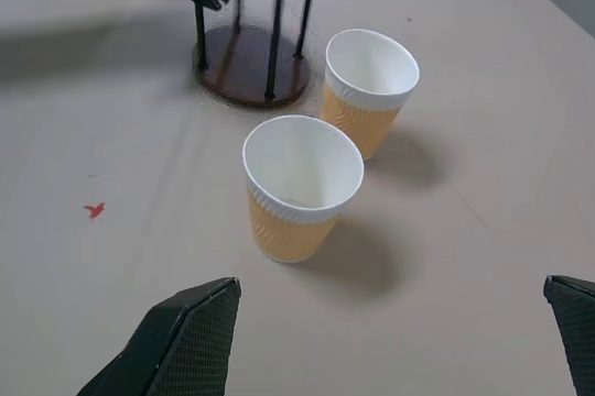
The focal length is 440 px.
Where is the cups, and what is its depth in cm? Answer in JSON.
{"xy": [304, 185], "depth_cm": 33.0}
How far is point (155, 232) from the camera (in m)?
0.30
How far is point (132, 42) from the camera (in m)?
0.39
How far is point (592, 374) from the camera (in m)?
0.08
